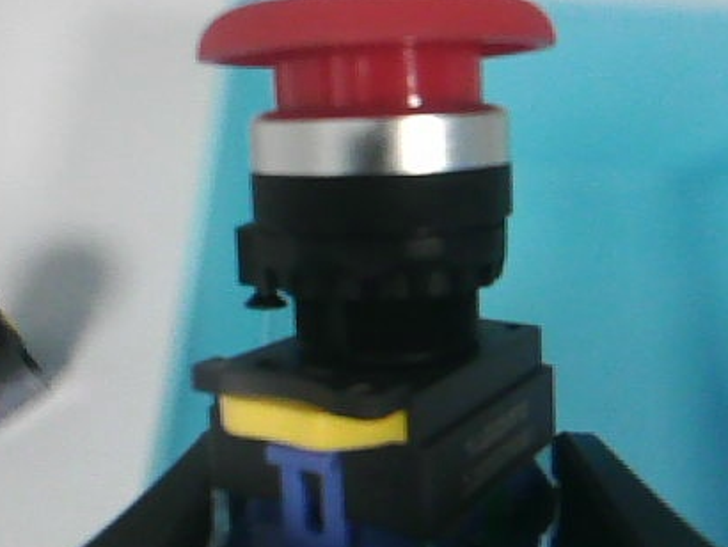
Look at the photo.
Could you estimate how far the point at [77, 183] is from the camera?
36.7 centimeters
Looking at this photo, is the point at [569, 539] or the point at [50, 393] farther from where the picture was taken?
The point at [50, 393]
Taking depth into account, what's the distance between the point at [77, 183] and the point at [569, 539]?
30.7 centimeters
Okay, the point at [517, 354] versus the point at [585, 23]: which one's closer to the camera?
The point at [517, 354]
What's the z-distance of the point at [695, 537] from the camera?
8.6 centimeters
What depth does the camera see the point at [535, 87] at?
31.8 centimeters
